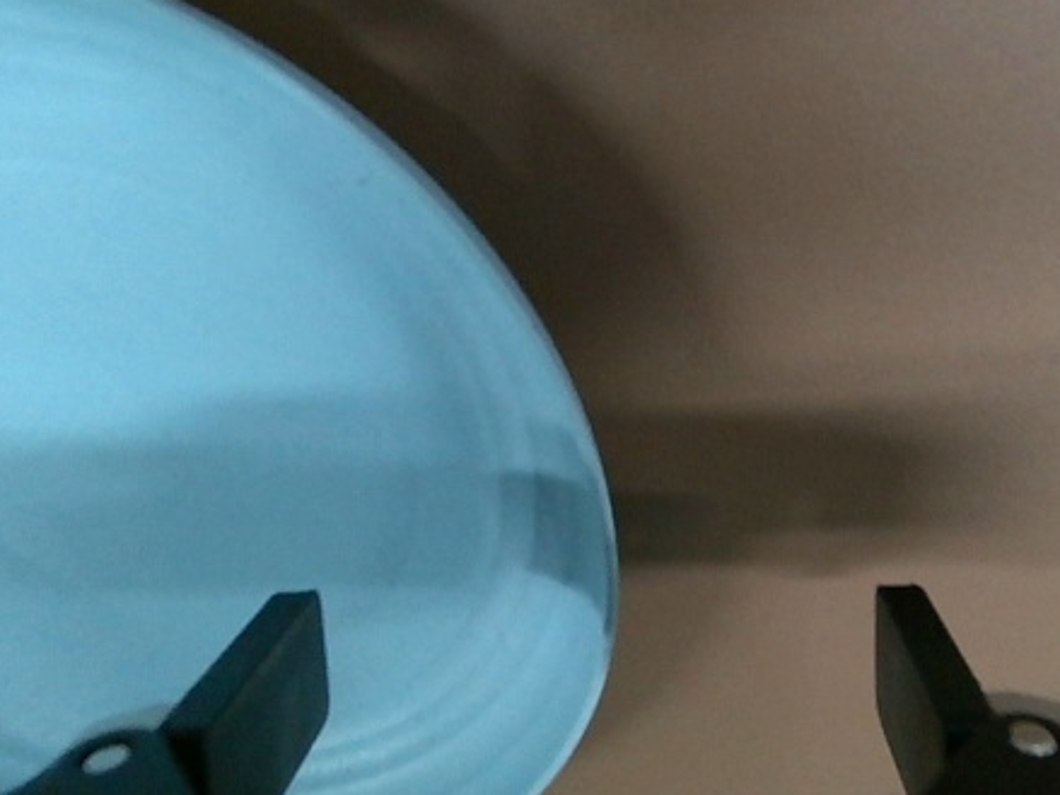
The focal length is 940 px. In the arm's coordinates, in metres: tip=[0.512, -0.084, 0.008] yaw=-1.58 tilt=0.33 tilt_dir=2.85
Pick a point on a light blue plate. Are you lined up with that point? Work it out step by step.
Light blue plate: at (211, 358)
Where the gripper would land: (603, 600)
Gap right in the picture ≈ -0.071 m
Gap up in the picture ≈ 0.038 m
Picture right, in the arm's axes = (cos(yaw), sin(yaw)) = (cos(-1.58), sin(-1.58)) = (-0.009, -1.000)
Picture up, in the arm's axes = (-sin(yaw), cos(yaw)) = (1.000, -0.009)
Move = gap right × picture right + gap up × picture up = -0.071 × (-0.009, -1.000) + 0.038 × (1.000, -0.009) = (0.039, 0.071) m
New position = tip + move = (0.512, -0.084) + (0.039, 0.071) = (0.551, -0.013) m
Distance to move = √(0.039² + 0.071²) = 0.081 m
Lined up (within 0.02 m)? 0.081 ≥ 0.02, so no
